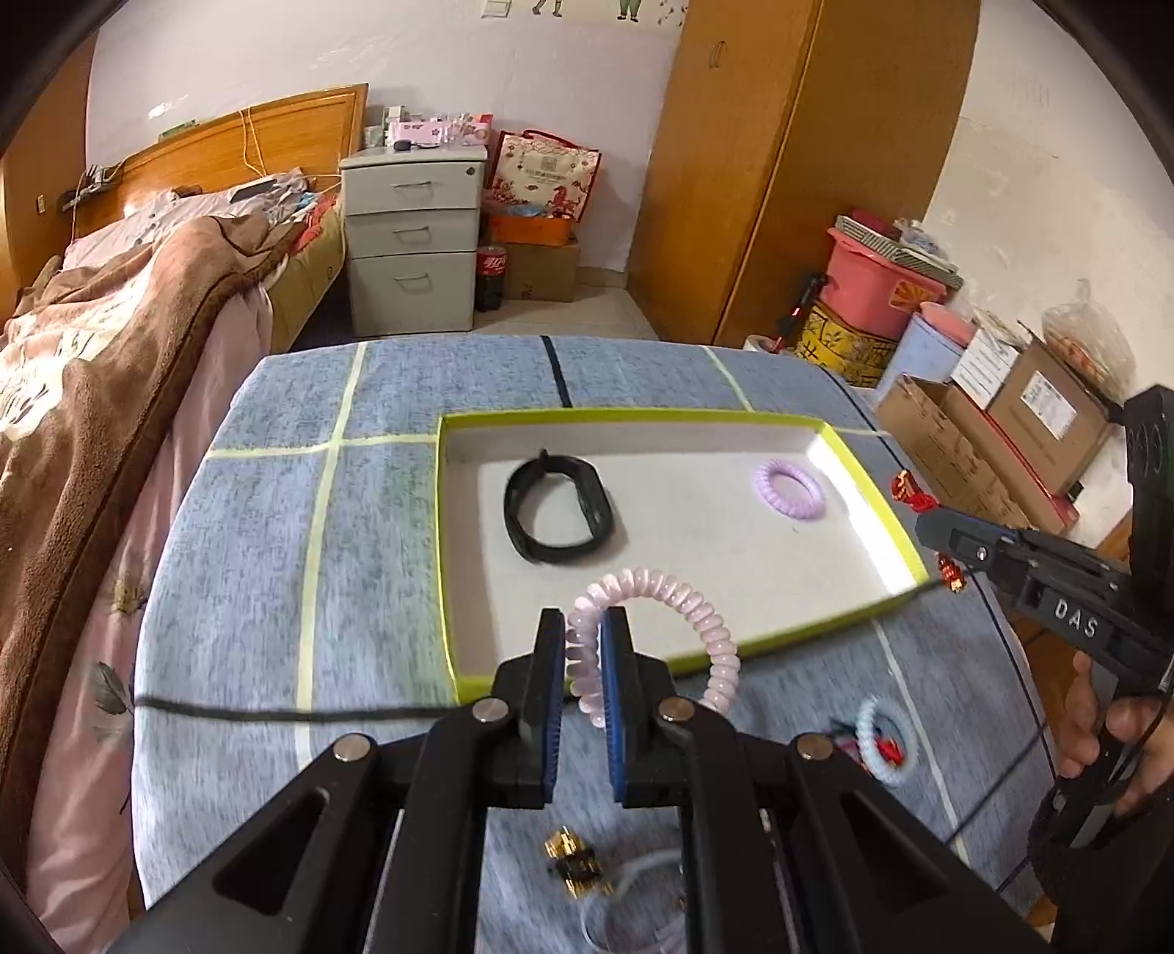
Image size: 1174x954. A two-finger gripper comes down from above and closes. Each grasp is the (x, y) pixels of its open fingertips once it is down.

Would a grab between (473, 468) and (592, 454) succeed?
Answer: No

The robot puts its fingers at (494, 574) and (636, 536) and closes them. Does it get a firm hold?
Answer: No

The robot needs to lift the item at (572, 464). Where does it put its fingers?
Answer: [[484, 498], [631, 526]]

